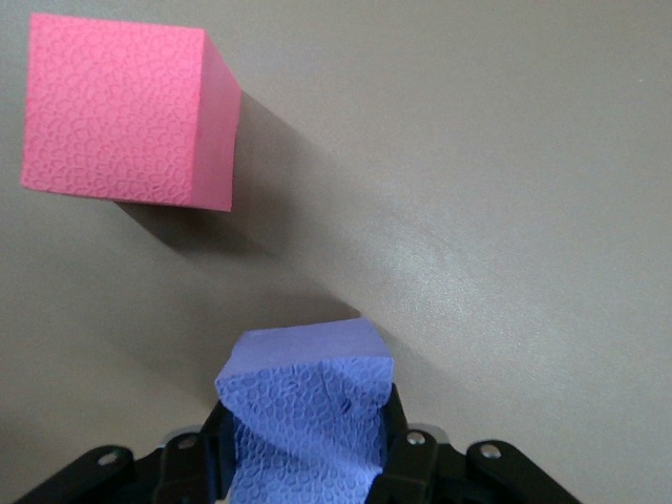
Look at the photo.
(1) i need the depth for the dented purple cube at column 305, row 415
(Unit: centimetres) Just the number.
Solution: 13.0
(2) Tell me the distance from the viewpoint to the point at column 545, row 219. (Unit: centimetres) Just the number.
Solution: 19.9
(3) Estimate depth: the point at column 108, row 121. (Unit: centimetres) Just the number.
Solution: 13.7
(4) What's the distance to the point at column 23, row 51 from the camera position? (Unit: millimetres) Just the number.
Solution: 193
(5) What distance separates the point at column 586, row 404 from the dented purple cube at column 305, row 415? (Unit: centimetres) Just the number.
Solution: 15.7
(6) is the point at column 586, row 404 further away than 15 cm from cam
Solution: Yes
